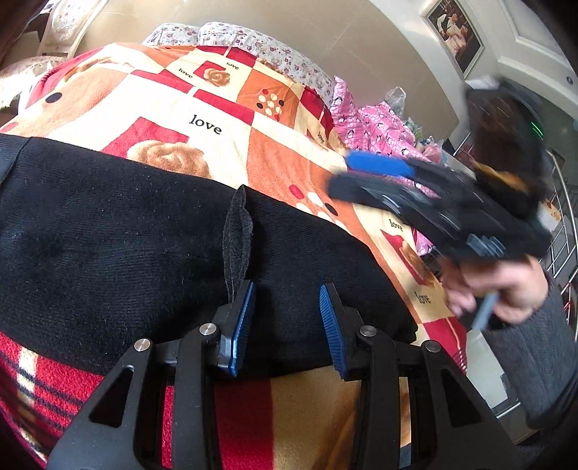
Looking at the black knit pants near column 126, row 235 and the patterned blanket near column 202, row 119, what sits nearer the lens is the black knit pants.
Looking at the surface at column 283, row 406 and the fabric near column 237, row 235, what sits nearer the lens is the surface at column 283, row 406.
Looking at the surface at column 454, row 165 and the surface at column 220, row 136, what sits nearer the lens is the surface at column 220, row 136.
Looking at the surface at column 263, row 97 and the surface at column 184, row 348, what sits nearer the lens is the surface at column 184, row 348.
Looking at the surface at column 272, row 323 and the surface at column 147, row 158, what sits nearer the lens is the surface at column 272, row 323.
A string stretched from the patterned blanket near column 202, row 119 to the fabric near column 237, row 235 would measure 261 millimetres.
